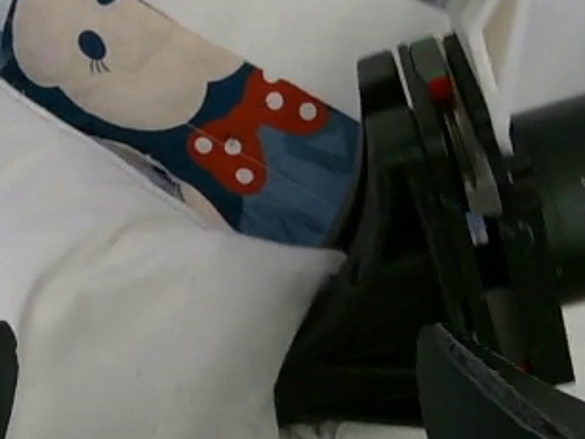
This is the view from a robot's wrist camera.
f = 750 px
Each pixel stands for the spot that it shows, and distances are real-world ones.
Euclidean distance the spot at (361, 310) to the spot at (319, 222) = 161 mm
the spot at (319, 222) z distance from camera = 397 mm
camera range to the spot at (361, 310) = 238 mm
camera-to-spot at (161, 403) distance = 247 mm
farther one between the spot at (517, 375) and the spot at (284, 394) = the spot at (284, 394)
